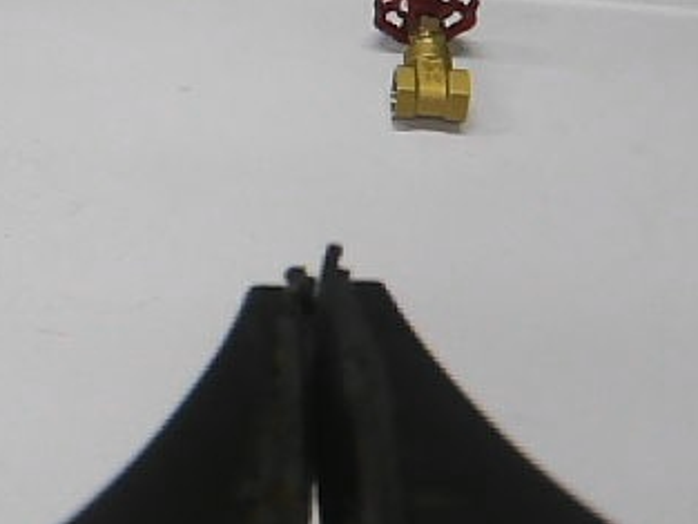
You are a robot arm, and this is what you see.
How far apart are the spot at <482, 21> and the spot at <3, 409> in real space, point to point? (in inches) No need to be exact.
12 in.

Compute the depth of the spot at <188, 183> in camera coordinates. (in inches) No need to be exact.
18 in.

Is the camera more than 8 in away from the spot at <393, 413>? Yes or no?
No.

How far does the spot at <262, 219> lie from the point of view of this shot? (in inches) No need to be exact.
18 in.

